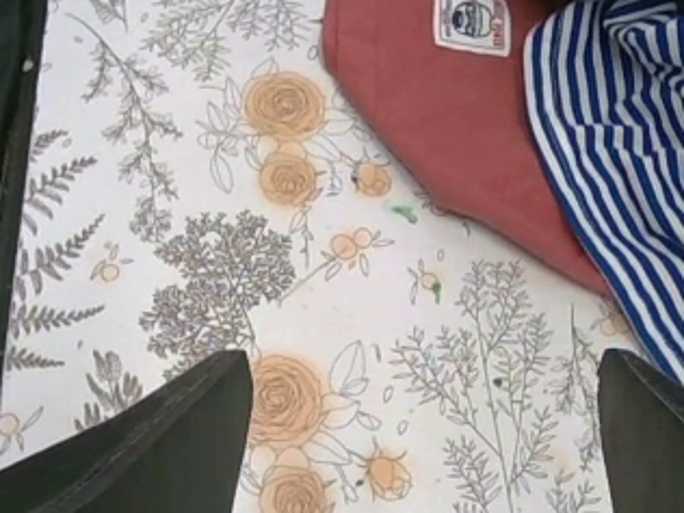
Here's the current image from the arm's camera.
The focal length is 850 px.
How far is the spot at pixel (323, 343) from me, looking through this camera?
37.1 centimeters.
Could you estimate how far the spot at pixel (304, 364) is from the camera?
Approximately 36.6 centimeters.
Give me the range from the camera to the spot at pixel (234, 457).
Estimated at 13.9 centimeters.
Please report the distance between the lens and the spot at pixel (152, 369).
That's 35.9 centimeters.
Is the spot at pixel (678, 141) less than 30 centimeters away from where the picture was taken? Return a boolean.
False
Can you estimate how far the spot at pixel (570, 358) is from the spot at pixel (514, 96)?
I'd say 13.9 centimeters.
